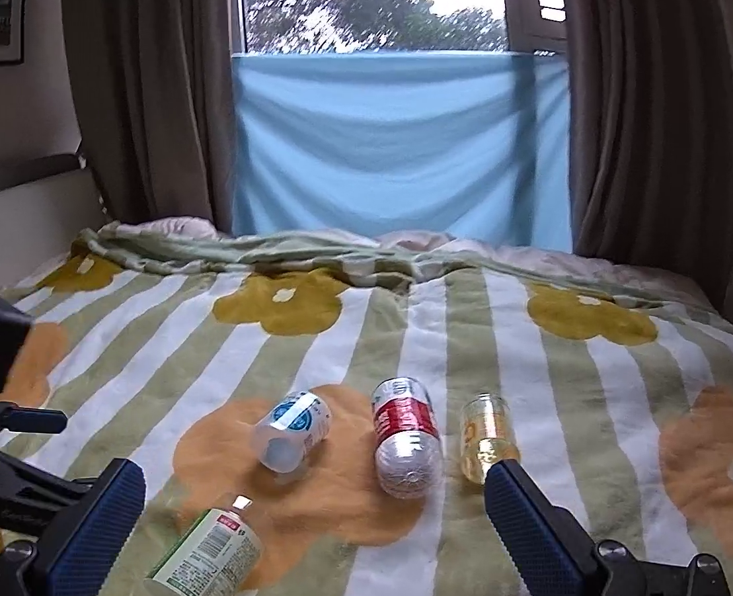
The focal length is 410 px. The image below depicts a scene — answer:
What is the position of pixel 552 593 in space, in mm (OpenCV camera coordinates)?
(45, 63, 67)

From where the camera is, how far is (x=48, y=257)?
91.7cm

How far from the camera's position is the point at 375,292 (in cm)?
73.4

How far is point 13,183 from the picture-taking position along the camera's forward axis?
816 millimetres

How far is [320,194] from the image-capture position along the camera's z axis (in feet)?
4.135

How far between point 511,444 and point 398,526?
0.131 m

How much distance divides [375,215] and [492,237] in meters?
0.374

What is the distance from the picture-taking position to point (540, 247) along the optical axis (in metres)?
1.232

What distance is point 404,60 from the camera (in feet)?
3.521

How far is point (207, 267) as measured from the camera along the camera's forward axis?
860mm

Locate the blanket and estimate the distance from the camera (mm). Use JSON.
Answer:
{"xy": [576, 426], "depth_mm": 428}

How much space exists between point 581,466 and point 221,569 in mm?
368

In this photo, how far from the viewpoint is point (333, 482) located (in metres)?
0.365

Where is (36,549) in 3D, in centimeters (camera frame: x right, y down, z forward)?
(-6.8, 5.1, 5.1)

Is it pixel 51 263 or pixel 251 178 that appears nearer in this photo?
pixel 51 263

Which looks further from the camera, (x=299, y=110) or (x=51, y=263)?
(x=299, y=110)

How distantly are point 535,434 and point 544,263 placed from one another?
0.592 meters

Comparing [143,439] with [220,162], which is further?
[220,162]

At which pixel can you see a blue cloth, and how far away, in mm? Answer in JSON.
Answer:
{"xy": [397, 149], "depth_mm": 1178}
